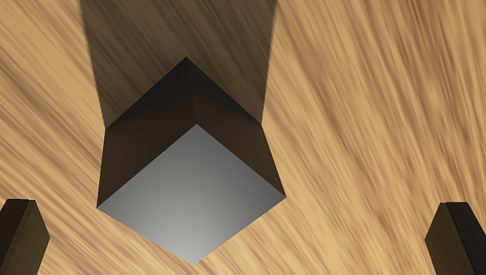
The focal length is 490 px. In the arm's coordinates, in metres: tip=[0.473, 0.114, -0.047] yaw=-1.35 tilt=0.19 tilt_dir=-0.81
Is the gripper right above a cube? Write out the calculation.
Cube: at (187, 166)
Spot straight below the gripper: (226, 164)
Offset right in the picture ≈ -0.012 m
Offset up in the picture ≈ 0.002 m
Picture right, in the arm's axes = (cos(yaw), sin(yaw)) = (cos(-1.35), sin(-1.35)) = (0.219, -0.976)
Picture up, in the arm's axes = (-sin(yaw), cos(yaw)) = (0.976, 0.219)
Move = offset right * picture right + offset up * picture up = -0.012 * (0.219, -0.976) + 0.002 * (0.976, 0.219) = (-0.001, 0.012) m
New position = tip + move = (0.473, 0.114) + (-0.001, 0.012) = (0.472, 0.126) m
Length of the move = sqrt((-0.001)^2 + 0.012^2) = 0.012 m
Lined up (within 0.02 m)? 0.012 < 0.02, so yes
